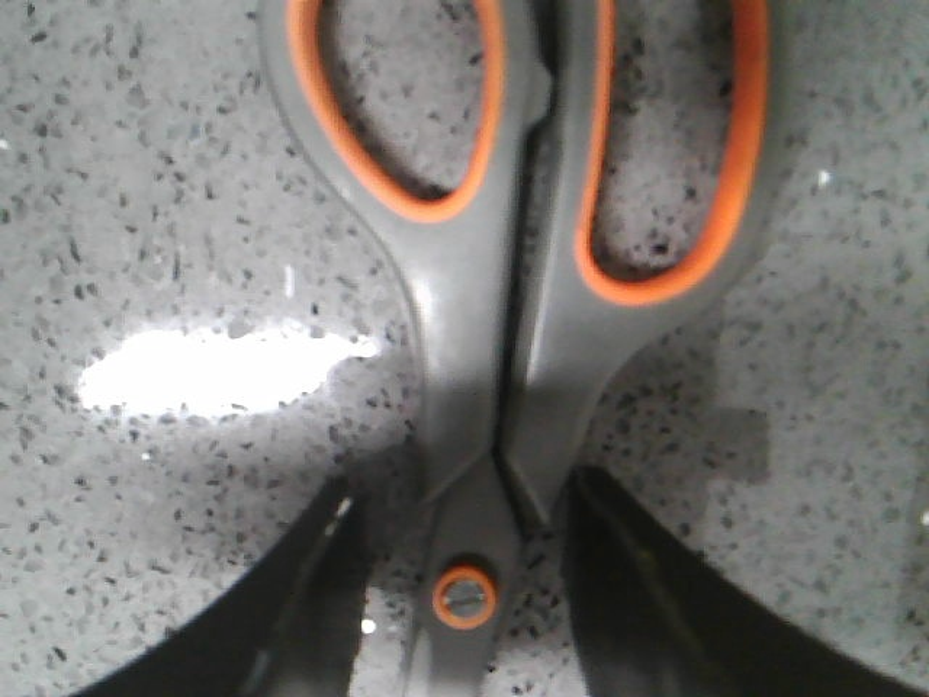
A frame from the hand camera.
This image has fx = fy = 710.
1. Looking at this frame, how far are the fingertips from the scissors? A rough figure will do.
3 cm
